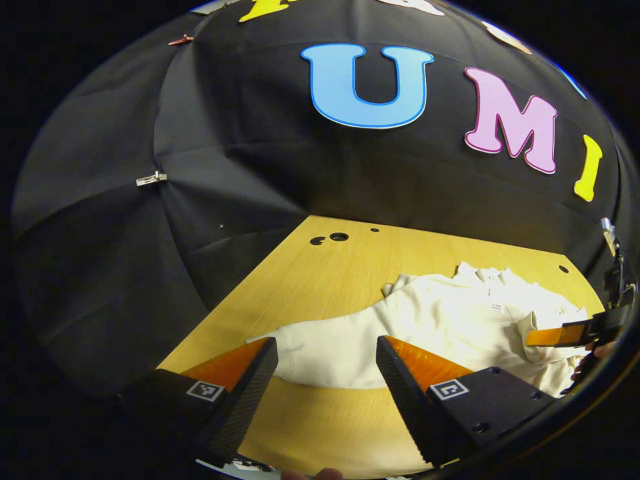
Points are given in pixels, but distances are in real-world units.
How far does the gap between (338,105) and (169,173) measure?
54.1cm

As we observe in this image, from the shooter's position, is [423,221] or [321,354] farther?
[423,221]

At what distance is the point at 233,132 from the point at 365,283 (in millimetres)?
617

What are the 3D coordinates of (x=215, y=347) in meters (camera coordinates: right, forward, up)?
(-0.160, 0.256, -0.181)

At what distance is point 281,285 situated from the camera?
16.11 inches

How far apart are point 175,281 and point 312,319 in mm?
591

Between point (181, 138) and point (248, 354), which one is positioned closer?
point (248, 354)

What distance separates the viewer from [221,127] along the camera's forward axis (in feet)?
1.744

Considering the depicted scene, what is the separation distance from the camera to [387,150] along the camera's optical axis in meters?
0.504

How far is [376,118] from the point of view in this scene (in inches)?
17.47

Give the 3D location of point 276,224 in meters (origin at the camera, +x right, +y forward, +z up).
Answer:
(-0.153, 0.733, 0.062)

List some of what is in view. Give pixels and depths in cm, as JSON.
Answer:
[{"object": "garment", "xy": [433, 327], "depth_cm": 26.6}]

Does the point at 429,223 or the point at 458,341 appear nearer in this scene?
the point at 458,341

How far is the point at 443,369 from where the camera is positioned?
0.264 feet

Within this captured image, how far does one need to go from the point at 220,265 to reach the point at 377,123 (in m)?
0.728

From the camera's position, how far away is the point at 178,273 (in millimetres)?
636

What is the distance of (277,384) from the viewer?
206 mm

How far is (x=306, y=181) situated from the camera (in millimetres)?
635
